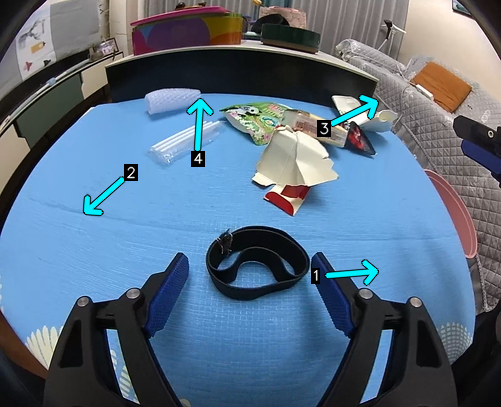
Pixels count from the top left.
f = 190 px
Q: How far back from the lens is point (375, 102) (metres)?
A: Around 0.898 m
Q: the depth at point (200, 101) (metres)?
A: Around 0.300 m
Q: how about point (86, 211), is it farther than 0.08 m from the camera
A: Yep
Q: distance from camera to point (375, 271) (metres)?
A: Around 0.135 m
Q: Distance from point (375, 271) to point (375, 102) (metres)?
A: Around 1.229 m
